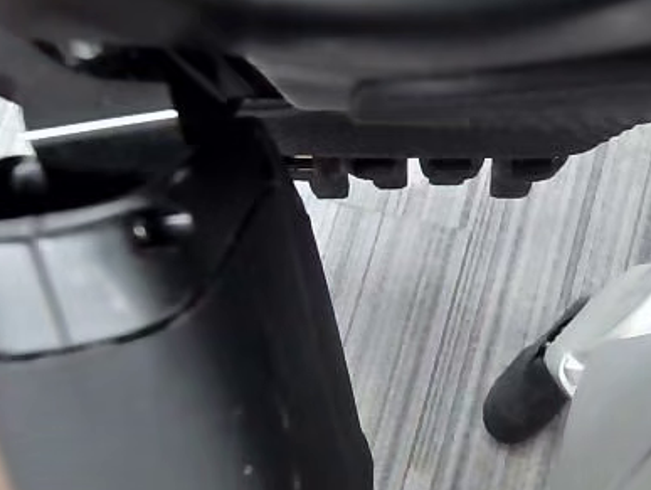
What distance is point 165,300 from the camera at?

46 mm

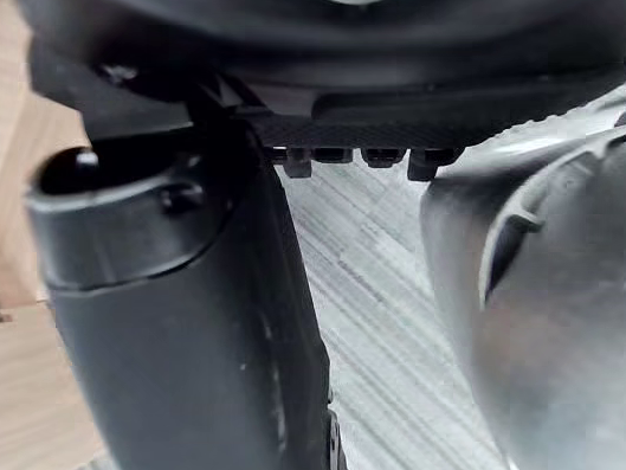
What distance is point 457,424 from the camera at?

596 mm

